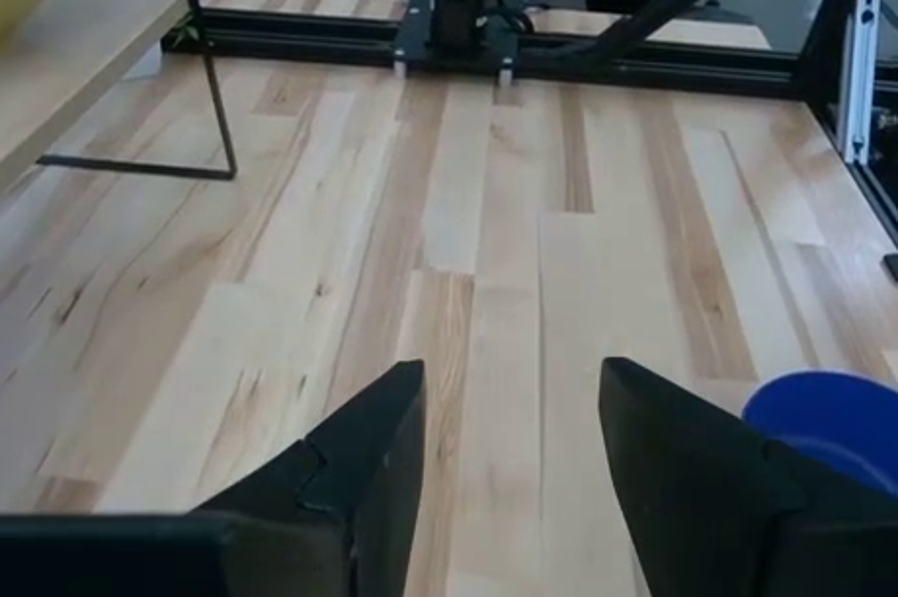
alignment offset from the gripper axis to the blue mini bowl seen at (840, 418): 19.8 cm to the right, 13.3 cm down
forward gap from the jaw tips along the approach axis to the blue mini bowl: 20.2 cm
